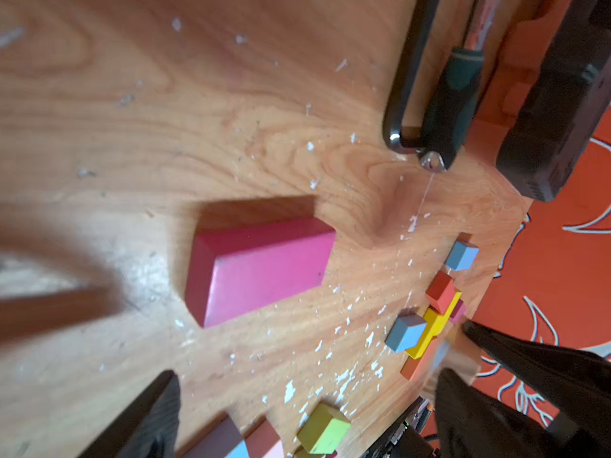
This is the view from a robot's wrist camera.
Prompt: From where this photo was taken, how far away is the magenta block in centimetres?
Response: 11.3

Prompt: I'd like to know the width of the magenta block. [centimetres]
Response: 3.0

